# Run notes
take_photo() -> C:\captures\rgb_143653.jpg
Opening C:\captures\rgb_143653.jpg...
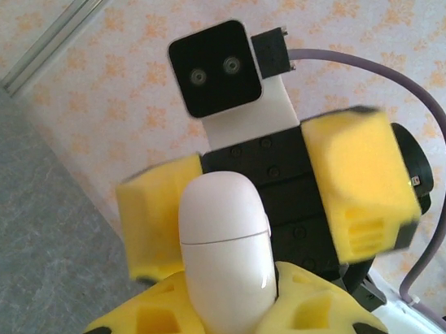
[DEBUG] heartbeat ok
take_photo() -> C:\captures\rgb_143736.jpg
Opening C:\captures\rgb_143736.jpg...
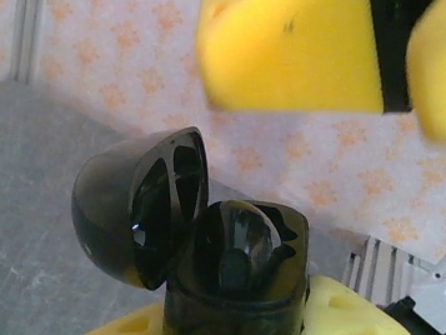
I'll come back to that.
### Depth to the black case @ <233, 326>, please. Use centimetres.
6 centimeters

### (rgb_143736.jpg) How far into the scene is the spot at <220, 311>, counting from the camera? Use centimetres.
6 centimeters

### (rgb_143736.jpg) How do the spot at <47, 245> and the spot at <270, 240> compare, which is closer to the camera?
The spot at <270, 240>

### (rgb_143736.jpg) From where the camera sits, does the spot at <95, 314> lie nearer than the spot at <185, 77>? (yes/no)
Yes

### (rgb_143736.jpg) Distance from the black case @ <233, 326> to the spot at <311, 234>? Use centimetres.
76 centimeters

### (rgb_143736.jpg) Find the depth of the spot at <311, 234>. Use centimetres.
81 centimeters

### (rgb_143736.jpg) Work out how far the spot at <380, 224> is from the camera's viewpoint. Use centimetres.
84 centimeters

